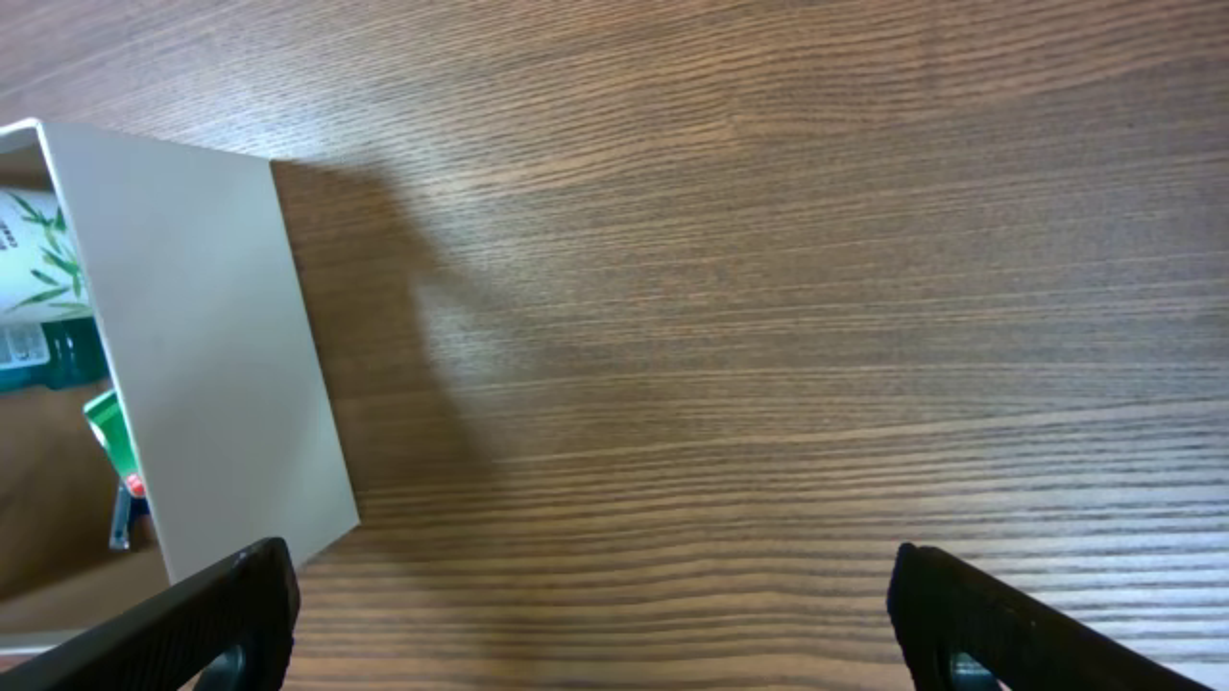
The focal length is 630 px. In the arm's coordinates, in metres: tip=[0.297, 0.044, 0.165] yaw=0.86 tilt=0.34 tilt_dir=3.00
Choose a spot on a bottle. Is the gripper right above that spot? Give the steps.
Bottle: at (52, 356)
Going straight down, the gripper lands at: (690, 367)
Offset right in the picture: about -0.294 m
Offset up in the picture: about 0.000 m
Picture right, in the arm's axes = (cos(yaw), sin(yaw)) = (cos(0.86), sin(0.86)) = (0.652, 0.758)
Picture up, in the arm's axes = (-sin(yaw), cos(yaw)) = (-0.758, 0.652)
Move = offset right * picture right + offset up * picture up = -0.294 * (0.652, 0.758) + 0.000 * (-0.758, 0.652) = (-0.192, -0.223) m
Goal = tip + move = (0.297, 0.044) + (-0.192, -0.223) = (0.105, -0.179) m
Length of the move = sqrt((-0.192)^2 + (-0.223)^2) = 0.294 m
Lined up (within 0.02 m)? 0.294 >= 0.02, so no
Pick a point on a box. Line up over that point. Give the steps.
Box: at (173, 212)
Going straight down, the gripper lands at: (690, 367)
Offset right in the picture: about -0.195 m
Offset up in the picture: about 0.064 m
Picture right, in the arm's axes = (cos(yaw), sin(yaw)) = (cos(0.86), sin(0.86)) = (0.652, 0.758)
Picture up, in the arm's axes = (-sin(yaw), cos(yaw)) = (-0.758, 0.652)
Move = offset right * picture right + offset up * picture up = -0.195 * (0.652, 0.758) + 0.064 * (-0.758, 0.652) = (-0.176, -0.106) m
Goal = tip + move = (0.297, 0.044) + (-0.176, -0.106) = (0.121, -0.062) m
Length of the move = sqrt((-0.176)^2 + (-0.106)^2) = 0.205 m
Lined up before moving (within 0.02 m)? 0.205 >= 0.02, so no
